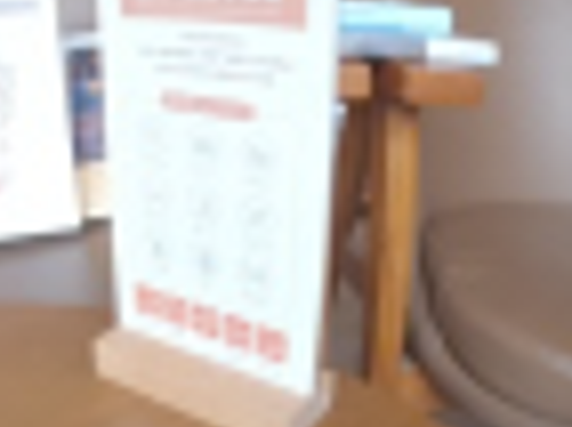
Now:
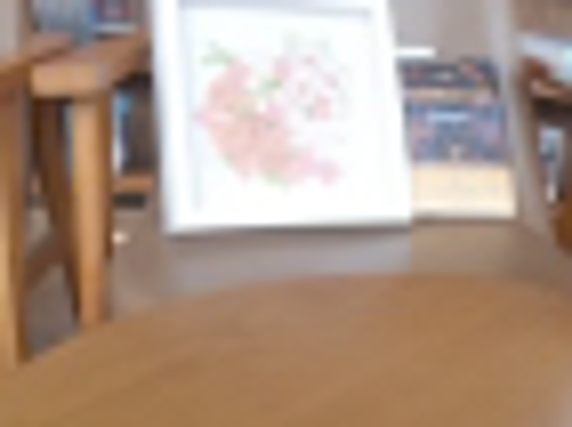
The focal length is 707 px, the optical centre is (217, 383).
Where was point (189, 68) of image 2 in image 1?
out of view
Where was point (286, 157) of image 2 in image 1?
out of view
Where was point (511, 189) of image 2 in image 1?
hidden
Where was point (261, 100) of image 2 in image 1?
out of view
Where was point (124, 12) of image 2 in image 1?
out of view
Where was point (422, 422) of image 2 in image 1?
out of view
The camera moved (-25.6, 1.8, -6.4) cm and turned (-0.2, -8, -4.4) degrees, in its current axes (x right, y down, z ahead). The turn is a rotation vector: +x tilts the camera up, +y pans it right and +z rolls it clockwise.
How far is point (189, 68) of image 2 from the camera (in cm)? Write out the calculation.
Same point in image 1: out of view, so can't triangulate
Estimated depth ≈ 71.4 cm
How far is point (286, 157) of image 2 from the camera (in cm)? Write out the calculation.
Same point in image 1: out of view, so can't triangulate
Estimated depth ≈ 75.8 cm
